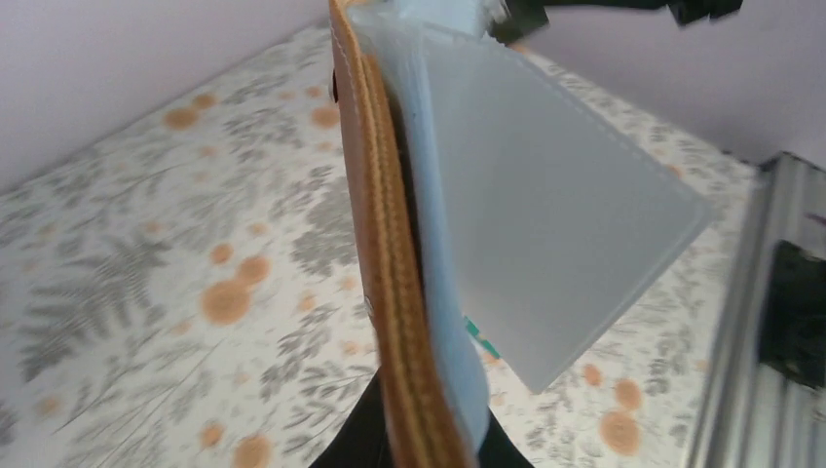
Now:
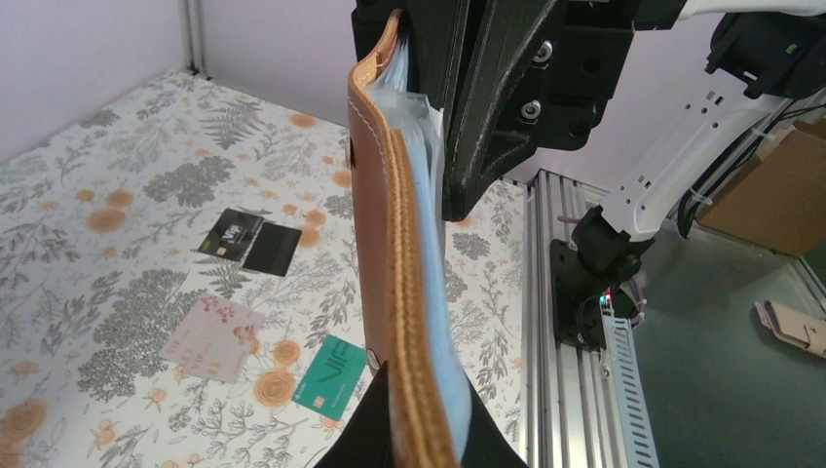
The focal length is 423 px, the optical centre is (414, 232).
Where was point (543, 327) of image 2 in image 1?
[741, 336]
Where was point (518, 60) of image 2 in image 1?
moved
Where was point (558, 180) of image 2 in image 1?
[806, 171]
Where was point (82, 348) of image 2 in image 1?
[297, 224]
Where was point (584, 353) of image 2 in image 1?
[793, 385]
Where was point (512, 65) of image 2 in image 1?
moved
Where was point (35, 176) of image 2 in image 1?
[279, 67]
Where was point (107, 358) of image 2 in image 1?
[314, 238]
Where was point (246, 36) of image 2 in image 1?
out of view
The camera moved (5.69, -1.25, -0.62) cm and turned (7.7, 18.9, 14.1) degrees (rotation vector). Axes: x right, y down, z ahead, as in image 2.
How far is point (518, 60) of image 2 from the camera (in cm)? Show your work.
Match in image 1: it moved, so can't triangulate
Estimated depth ≈ 11.4 cm
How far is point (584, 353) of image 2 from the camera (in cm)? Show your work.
Match in image 1: (793, 385)
Lens distortion: small
Without the rotation = (793, 385) rotated by (-7.7, -18.9, -14.1) degrees = (629, 346)
Parallax in x = 629 - 584 = 45 px
Pixels from centre = 629 - 414 = 215 px
Depth = (focal length * move right - pixels from centre * move ahead) / parallax = (423 * 5.69 - 215 * (-0.62)) / 45 = (2406.87 - (-133.3)) / 45 = 2540.17 / 45 = 56.4 cm
